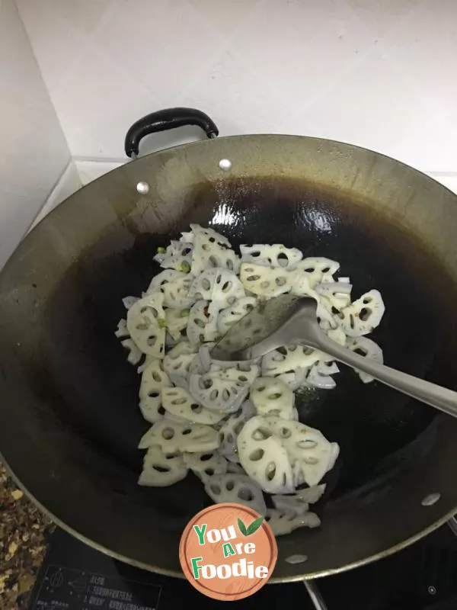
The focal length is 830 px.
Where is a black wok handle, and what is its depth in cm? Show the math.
Position in the image: (166, 124)
Edge pixels: (126, 136), (208, 116)
Span in the image = sqrt((208 - 126)^2 + (136 - 116)^2) = 84 px
Real span ≈ 8.9 cm
Depth = focal length * real span / span in the image = 830 * 8.9 / 84 = 87.9 cm
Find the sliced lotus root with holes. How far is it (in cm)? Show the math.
Position in the image: (180, 437)
Edge pixels: (142, 436), (218, 438)
Span in the image = sqrt((218 - 142)^2 + (438 - 436)^2) = 76 px
Real span ≈ 7.0 cm
Depth = focal length * real span / span in the image = 830 * 7.0 / 76 = 76.4 cm
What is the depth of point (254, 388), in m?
0.80
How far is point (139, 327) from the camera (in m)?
0.84
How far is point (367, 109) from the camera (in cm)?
90.2
